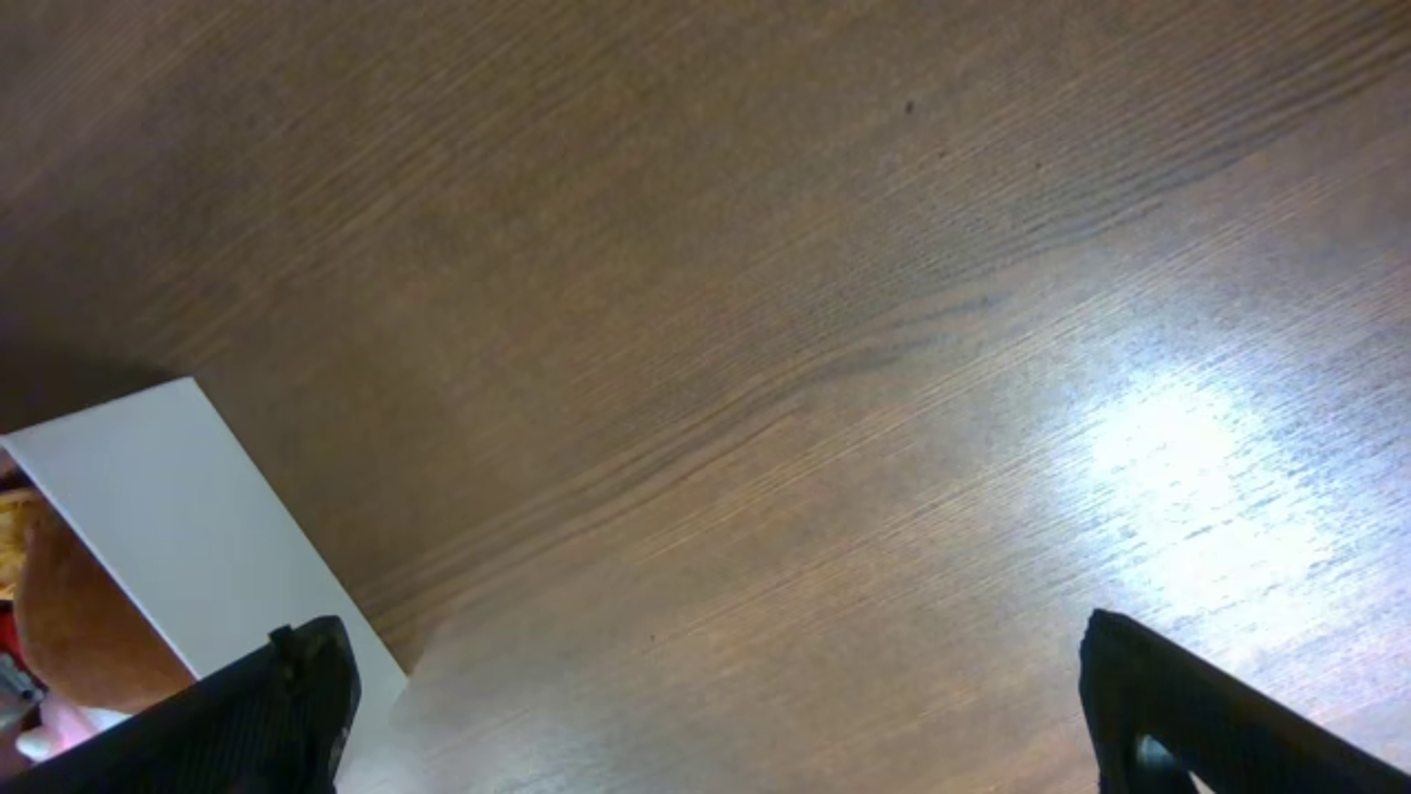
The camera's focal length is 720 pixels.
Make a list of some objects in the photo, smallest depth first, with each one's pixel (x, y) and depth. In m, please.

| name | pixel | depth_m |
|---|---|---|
| white box | [155, 484] | 0.295 |
| brown plush toy | [82, 636] | 0.304 |

